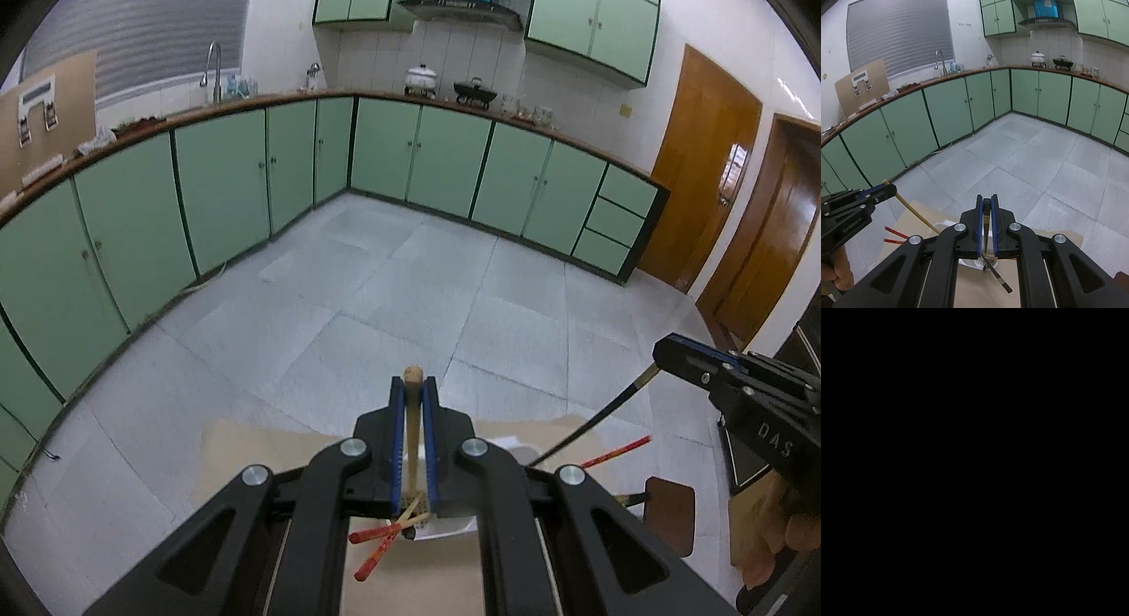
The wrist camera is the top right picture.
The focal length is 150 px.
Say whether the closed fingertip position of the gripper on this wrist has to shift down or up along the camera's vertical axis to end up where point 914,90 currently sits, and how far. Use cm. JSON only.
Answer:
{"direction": "up", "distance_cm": 62.9}

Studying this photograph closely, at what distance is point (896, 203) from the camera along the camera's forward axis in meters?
1.118

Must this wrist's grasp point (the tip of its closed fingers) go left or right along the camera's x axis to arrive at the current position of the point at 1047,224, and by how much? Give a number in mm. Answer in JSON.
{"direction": "right", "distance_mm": 463}

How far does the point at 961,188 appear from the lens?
3.868ft

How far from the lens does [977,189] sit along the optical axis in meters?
1.140

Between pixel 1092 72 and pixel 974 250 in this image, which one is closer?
pixel 974 250

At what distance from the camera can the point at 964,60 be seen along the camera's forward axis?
1903mm

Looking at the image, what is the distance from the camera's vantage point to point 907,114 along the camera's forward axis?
3.990ft

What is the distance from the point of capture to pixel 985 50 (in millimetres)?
2044

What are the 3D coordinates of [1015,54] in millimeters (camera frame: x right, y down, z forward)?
(681, -1817, 2118)

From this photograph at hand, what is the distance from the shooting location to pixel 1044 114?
1.847 meters

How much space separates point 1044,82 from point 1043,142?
831 millimetres

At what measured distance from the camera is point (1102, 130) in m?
1.255

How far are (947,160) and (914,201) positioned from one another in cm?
101.2

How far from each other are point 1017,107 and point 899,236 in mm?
2253

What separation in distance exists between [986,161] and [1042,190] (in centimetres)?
59.6

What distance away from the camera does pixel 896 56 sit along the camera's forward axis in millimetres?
1276

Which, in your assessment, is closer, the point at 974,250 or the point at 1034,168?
the point at 974,250

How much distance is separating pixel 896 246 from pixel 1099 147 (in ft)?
6.758

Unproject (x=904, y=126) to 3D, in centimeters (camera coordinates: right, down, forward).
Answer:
(-66.5, -26.6, 124.5)

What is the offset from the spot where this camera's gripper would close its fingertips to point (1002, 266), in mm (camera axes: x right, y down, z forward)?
(51, 238, 153)

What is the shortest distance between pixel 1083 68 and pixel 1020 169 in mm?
1531

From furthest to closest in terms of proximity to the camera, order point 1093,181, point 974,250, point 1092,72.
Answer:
point 1092,72 > point 1093,181 > point 974,250

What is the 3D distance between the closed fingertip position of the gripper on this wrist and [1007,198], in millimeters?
976

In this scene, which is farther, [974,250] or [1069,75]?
[1069,75]

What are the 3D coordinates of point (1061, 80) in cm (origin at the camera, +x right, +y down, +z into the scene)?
(104.2, -93.3, 139.1)

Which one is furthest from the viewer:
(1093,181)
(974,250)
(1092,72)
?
(1092,72)
